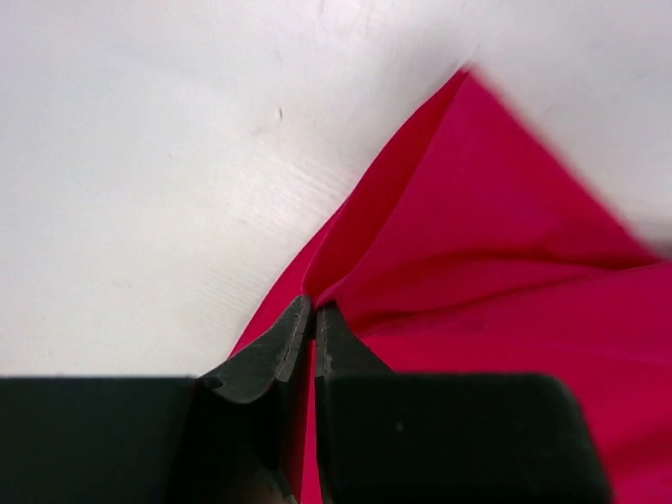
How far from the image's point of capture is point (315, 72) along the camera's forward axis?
207 millimetres

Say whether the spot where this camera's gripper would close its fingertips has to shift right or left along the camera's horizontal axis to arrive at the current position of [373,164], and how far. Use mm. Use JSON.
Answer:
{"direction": "right", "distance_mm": 27}

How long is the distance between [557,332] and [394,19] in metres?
0.17

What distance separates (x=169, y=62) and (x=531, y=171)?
19.5 centimetres

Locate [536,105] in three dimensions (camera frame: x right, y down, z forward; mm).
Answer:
(97, -73, 192)

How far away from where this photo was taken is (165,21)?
211 millimetres

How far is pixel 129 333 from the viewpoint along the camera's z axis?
306 mm

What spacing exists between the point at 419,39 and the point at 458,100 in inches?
1.33

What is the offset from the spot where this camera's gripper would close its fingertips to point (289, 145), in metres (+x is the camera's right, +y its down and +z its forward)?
(-0.018, -0.079, 0.075)

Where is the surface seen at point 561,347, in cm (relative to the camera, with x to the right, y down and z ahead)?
(11.9, 4.6, 21.2)

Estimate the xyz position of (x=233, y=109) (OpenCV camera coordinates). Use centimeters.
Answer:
(-5.3, -8.1, 22.3)

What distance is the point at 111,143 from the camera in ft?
0.81

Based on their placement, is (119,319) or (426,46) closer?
(426,46)

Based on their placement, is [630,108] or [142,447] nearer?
[142,447]

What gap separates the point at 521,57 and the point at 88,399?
0.699 ft

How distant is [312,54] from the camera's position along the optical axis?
203 mm

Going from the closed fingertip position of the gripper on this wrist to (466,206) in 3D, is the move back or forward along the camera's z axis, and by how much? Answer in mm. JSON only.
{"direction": "forward", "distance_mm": 52}

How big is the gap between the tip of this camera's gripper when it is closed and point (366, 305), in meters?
0.08

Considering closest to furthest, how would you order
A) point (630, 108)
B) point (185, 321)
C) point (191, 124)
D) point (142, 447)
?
point (142, 447) → point (630, 108) → point (191, 124) → point (185, 321)

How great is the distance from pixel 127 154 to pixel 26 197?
0.297ft

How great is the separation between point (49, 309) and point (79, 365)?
5.3 cm

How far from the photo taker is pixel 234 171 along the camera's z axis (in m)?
0.24

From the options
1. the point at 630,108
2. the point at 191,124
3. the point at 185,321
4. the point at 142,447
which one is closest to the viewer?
the point at 142,447

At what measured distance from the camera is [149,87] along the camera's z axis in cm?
22.7

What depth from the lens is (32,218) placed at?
0.924ft

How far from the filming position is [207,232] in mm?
257
